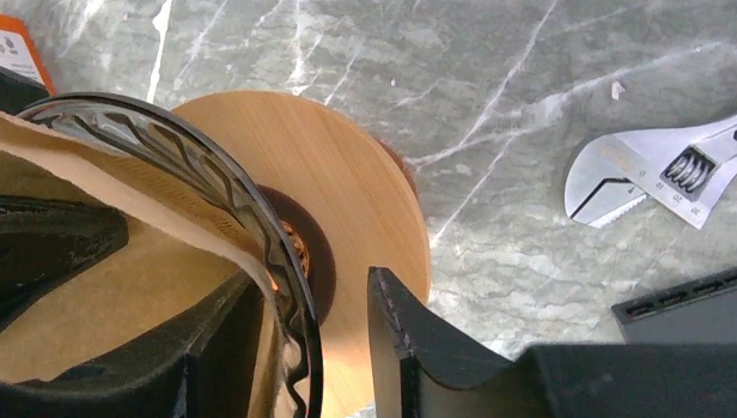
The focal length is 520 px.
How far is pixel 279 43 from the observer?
0.989ft

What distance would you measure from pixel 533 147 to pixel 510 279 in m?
0.075

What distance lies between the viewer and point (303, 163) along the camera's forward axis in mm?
165

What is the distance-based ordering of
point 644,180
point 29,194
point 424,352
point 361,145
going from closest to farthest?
point 424,352
point 29,194
point 361,145
point 644,180

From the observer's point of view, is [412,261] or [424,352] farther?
[412,261]

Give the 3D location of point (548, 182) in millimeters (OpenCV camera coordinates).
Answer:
(97, -14, 287)

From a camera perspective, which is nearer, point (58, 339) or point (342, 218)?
point (58, 339)

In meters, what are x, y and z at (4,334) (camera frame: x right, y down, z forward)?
(-0.095, 0.033, 0.128)

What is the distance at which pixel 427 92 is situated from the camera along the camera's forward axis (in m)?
0.290

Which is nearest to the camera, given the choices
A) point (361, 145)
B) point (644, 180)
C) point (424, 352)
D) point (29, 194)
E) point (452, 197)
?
point (424, 352)

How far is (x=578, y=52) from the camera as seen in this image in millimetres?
272

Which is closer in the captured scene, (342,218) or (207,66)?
(342,218)

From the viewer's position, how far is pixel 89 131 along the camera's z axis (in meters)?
0.107

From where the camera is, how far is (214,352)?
0.294ft

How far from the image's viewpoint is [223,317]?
0.099 meters

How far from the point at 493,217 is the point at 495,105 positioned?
0.201 ft

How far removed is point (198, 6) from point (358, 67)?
106mm

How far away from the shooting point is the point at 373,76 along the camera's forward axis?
29.4 centimetres

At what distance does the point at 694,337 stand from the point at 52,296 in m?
0.282

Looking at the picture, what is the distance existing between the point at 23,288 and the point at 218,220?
0.196ft

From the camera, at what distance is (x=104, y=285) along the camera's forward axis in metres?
0.143

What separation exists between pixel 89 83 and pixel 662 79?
338 millimetres

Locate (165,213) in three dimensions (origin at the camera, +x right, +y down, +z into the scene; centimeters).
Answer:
(-4.3, 0.1, 10.7)
